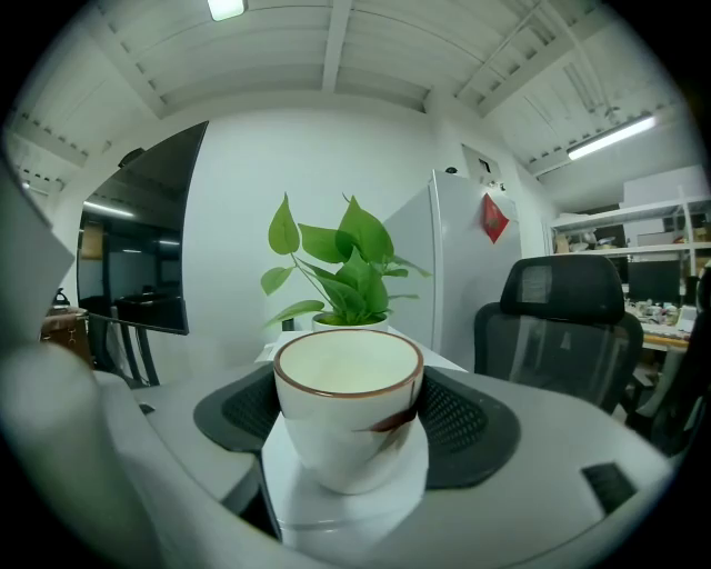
Operator: Depth comparison between point 367,367 and point 410,305: which is farther?
1) point 410,305 2) point 367,367
Robot: 1) point 410,305
Operator: what is distance between point 427,339 and point 338,177
1) 155.9 cm 2) 237.7 cm 3) 67.0 cm 4) 102.2 cm
Robot: 4) 102.2 cm
Operator: Quick check: how far is point 397,180 from point 367,367?
1) 48.8 cm 2) 124.1 cm 3) 77.8 cm
Robot: 2) 124.1 cm
Operator: Is point 420,296 in excess of 43 cm from the lens?
1) No 2) Yes
Robot: 2) Yes
Operator: If you measured from the camera, would point 427,339 or point 338,177 be closer?
1) point 338,177 2) point 427,339
Robot: 2) point 427,339
Operator: is the camera less than 220 cm away from point 397,180
1) Yes 2) No
Robot: 1) Yes
Operator: How far would I have to move to get from point 410,305 to point 420,296 in a straight line?
1) 5.9 cm 2) 8.7 cm
Robot: 2) 8.7 cm
Operator: Find the depth of point 436,153.
1) 66.0 cm 2) 107.9 cm
Robot: 2) 107.9 cm
